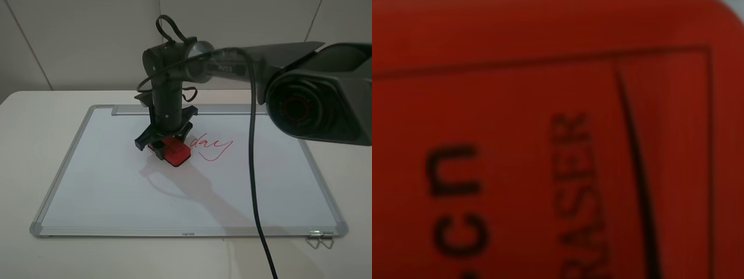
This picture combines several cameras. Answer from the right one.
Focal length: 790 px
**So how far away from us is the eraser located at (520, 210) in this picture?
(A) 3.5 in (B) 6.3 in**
A

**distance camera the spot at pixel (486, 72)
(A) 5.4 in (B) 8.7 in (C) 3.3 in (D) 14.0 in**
C

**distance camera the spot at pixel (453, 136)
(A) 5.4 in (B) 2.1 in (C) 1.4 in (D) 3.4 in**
D

